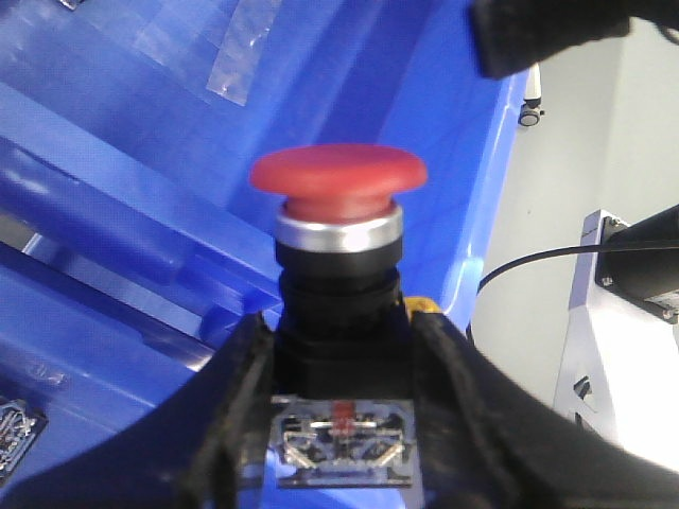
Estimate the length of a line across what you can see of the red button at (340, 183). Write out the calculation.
Actual size ~ 3.5 cm
Opposite edges: (253, 183), (422, 183)
Size in the image = 422 - 253 = 169 px
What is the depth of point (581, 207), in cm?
167.6
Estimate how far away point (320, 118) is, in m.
0.42
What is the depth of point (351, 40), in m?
0.46
